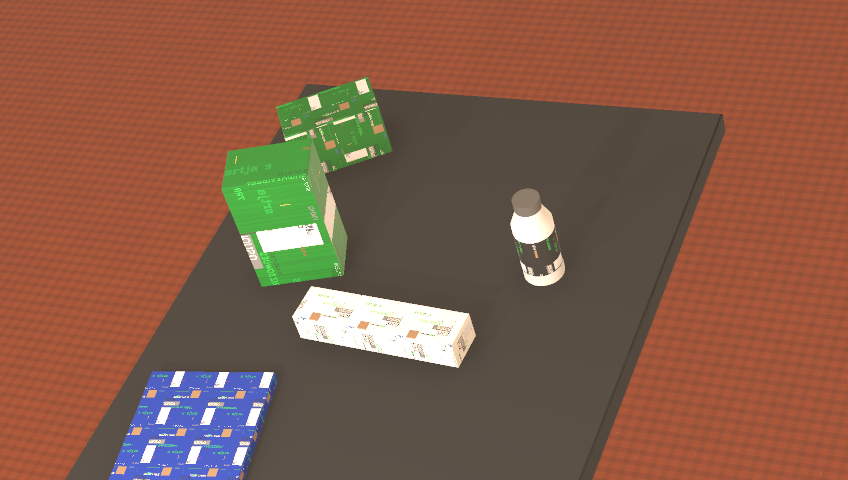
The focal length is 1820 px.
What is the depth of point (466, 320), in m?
1.925
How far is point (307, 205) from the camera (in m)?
1.993
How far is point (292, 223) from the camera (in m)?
2.013
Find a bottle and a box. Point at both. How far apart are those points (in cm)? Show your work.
Bottle: pixel (536, 239), depth ≈ 193.5 cm
Box: pixel (338, 124), depth ≈ 216.0 cm
Difference across the image ≈ 25.9 cm
Depth difference = 216.0 - 193.5 = 22.5 cm
Total distance = √(difference across the image² + depth difference²) = √(25.9² + 22.5²) = 34.3 cm
